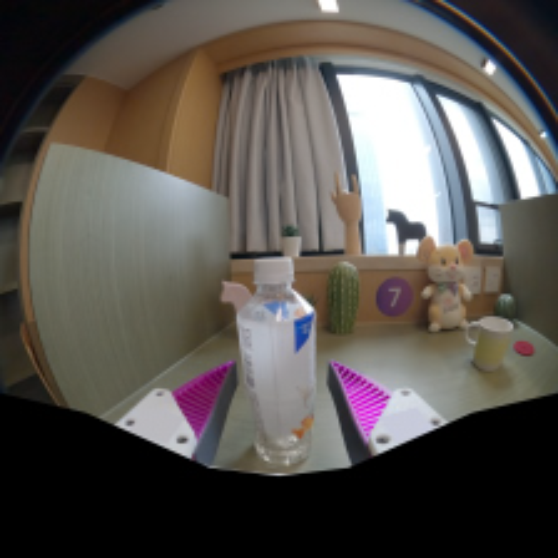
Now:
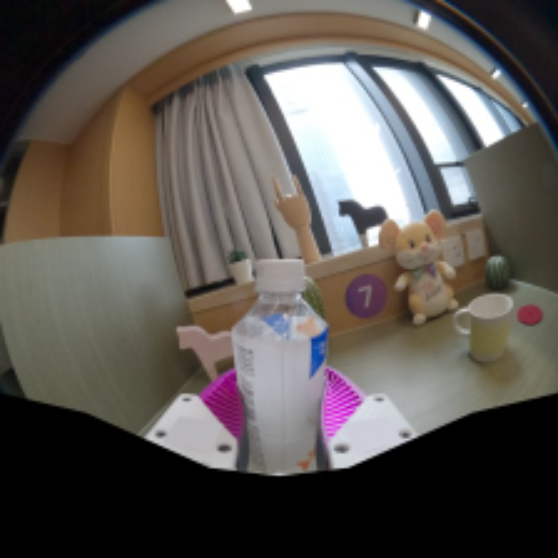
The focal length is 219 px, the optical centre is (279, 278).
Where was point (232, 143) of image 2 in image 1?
[298, 129]
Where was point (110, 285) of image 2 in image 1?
[173, 224]
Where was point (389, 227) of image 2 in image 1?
[428, 243]
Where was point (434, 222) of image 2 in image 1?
[464, 249]
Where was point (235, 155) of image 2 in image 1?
[299, 141]
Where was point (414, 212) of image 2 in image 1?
[444, 238]
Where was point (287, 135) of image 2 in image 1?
[348, 136]
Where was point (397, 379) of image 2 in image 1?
[413, 367]
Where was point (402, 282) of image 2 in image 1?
[428, 291]
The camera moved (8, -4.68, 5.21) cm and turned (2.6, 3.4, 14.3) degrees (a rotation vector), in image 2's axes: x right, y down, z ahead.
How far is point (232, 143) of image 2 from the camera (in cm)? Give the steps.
Match in image 1: (298, 129)
Lens distortion: too large to triangulate
Estimated depth: about 83.8 cm
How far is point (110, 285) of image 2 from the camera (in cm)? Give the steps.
Match in image 1: (173, 224)
Lens distortion: too large to triangulate
Estimated depth: about 34.5 cm
